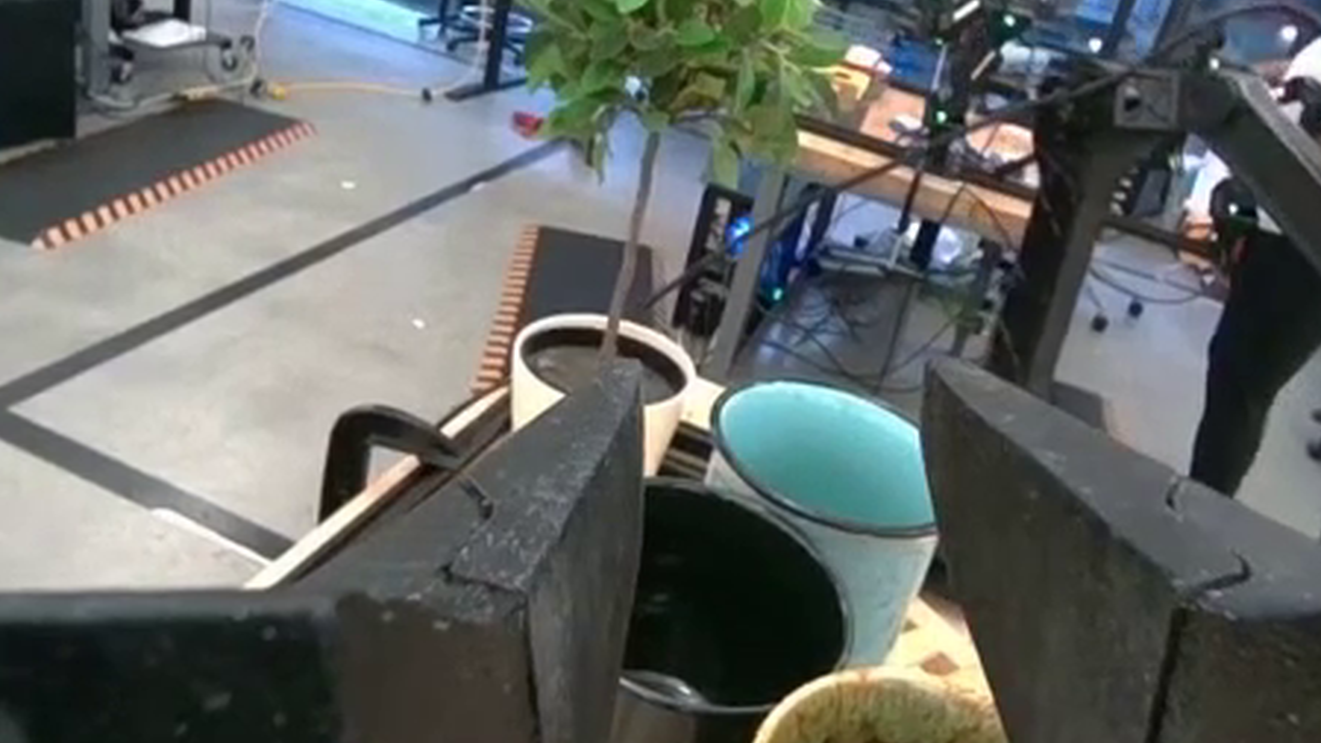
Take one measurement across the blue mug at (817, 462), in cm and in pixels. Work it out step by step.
True span ≈ 11.6 cm
Endpoints: (758, 385), (918, 591)
Span in the image = √((918 − 758)² + (591 − 385)²) = 261 px
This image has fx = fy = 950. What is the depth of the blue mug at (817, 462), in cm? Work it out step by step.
Depth = focal length × true span ÷ span in the image = 950 × 11.6 ÷ 261 = 42.2 cm
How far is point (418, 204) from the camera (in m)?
3.670
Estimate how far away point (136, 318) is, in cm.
248.4
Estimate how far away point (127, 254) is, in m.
2.786
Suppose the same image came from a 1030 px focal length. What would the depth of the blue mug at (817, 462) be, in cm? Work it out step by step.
Depth = focal length × true span ÷ span in the image = 1030 × 11.6 ÷ 261 = 45.8 cm
